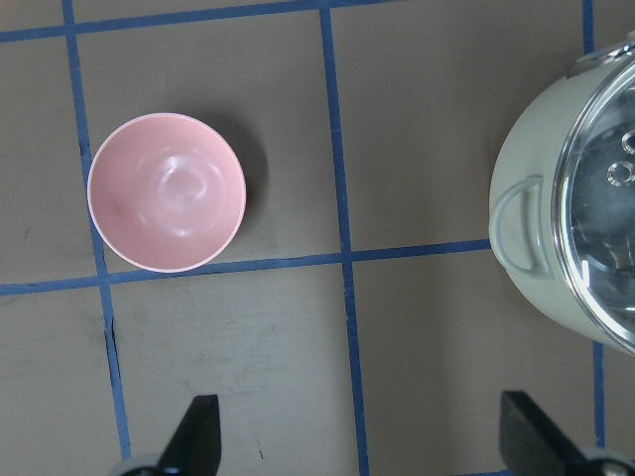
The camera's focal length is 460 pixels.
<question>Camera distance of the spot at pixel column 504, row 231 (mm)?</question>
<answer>357 millimeters</answer>
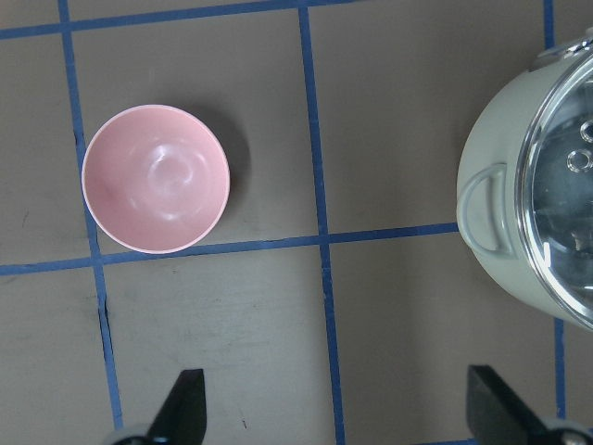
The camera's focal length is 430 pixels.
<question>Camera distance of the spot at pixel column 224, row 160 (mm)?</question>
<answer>389 millimeters</answer>
